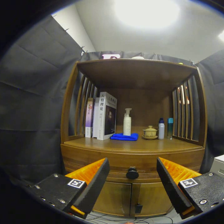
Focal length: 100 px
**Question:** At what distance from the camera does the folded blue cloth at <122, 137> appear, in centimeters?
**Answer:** 47.8 cm

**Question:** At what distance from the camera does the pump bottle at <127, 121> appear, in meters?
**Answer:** 0.551 m

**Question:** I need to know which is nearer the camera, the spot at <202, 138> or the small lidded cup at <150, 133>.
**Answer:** the spot at <202, 138>

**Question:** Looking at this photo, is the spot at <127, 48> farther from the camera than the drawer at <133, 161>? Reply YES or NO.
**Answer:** YES

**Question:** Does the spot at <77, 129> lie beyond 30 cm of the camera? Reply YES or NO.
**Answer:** YES

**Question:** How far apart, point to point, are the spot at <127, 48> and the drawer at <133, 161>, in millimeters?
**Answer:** 2218 mm

